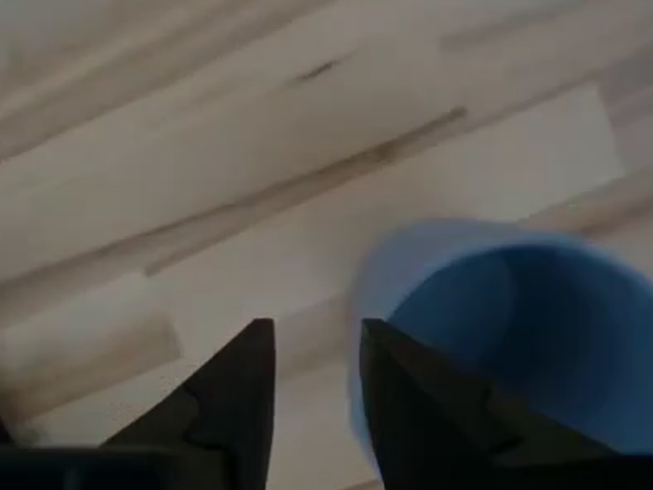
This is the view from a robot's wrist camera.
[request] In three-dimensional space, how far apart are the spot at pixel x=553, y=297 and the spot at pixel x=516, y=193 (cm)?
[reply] It comes to 4.5 cm.
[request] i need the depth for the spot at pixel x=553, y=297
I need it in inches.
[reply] I'd estimate 8.7 in.
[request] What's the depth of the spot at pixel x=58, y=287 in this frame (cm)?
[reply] That's 23.2 cm.
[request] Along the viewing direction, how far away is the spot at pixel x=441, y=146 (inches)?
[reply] Roughly 9.0 in from the viewpoint.
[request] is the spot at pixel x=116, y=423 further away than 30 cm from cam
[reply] No
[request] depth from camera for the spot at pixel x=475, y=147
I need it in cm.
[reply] About 23.0 cm.
